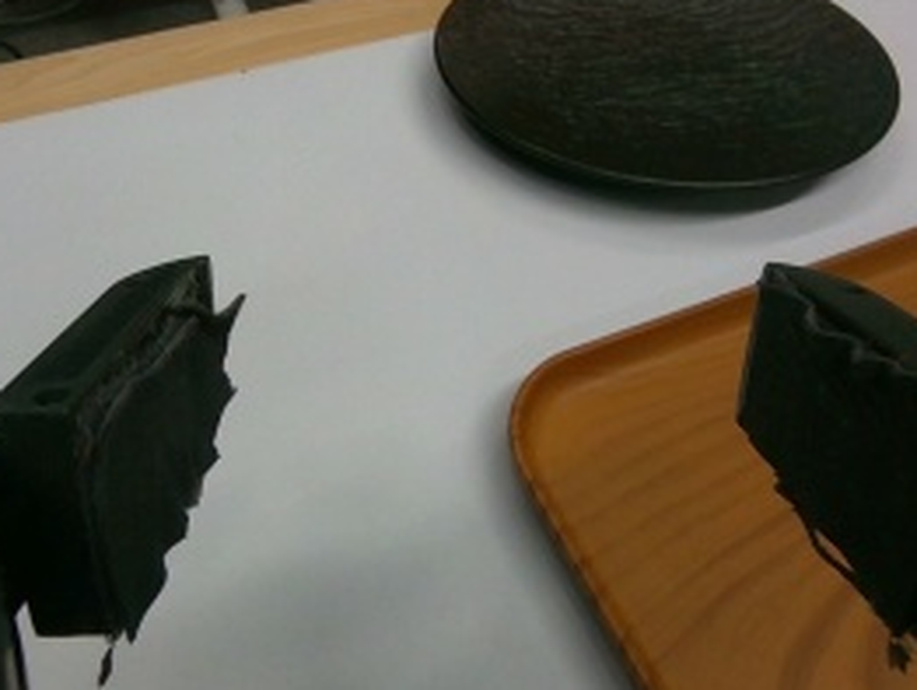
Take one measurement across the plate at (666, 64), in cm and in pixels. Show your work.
Actual size ~ 20.7 cm
Edges: (439, 68), (894, 68)
Size in the image = 894 - 439 = 455 px
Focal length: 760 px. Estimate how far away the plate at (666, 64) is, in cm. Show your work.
Depth = focal length * actual size / size in the image = 760 * 20.7 / 455 = 34.6 cm
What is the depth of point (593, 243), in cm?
29.9
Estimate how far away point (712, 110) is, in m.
0.342
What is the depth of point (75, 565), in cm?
7.0
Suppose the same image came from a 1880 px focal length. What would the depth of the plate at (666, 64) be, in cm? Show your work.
Depth = focal length * actual size / size in the image = 1880 * 20.7 / 455 = 85.5 cm
